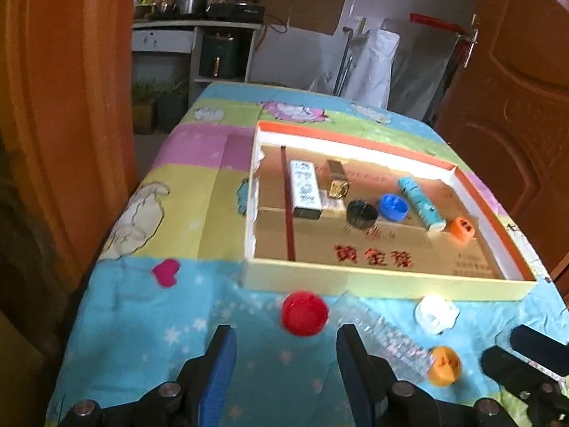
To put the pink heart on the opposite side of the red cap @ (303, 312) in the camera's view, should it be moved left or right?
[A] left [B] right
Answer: [B]
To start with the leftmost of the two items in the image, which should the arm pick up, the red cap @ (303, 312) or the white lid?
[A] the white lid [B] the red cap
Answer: [B]
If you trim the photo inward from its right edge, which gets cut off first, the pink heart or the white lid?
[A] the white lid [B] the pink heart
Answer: [A]
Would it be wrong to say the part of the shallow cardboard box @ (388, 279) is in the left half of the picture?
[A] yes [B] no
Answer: [A]
